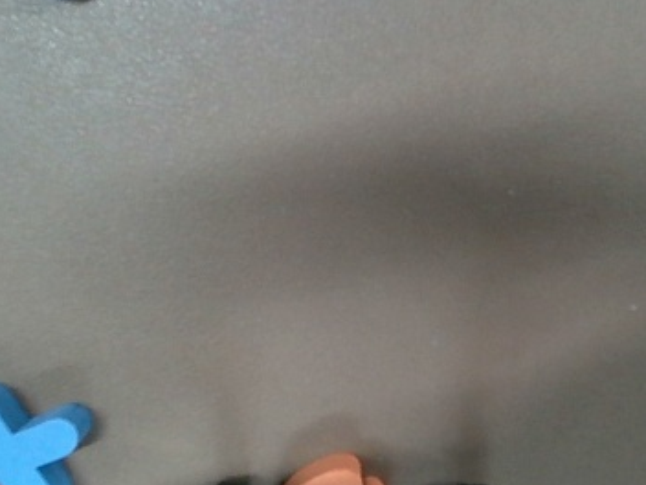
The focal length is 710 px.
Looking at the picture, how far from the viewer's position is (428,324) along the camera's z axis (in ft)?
0.49

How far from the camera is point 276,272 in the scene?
0.15m

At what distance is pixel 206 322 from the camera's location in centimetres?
15.1

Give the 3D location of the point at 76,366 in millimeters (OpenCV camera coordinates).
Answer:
(-51, 26, 154)

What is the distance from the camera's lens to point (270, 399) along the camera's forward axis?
0.504ft

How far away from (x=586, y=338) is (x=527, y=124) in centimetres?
4.8

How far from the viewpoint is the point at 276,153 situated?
0.14 metres

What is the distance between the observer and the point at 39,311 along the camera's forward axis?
15.2cm

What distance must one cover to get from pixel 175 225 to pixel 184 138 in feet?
0.06

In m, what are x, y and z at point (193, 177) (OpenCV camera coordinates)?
(-0.025, -0.013, 0.145)

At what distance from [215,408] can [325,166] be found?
57 millimetres

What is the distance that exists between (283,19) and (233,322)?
61mm

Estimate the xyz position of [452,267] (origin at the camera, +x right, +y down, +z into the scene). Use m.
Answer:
(0.027, 0.005, 0.146)

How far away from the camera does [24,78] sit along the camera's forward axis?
0.467 feet

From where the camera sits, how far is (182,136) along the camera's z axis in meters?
0.14

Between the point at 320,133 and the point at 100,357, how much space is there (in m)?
0.07

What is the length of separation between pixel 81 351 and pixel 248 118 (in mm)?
60

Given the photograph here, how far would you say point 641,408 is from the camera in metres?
0.15
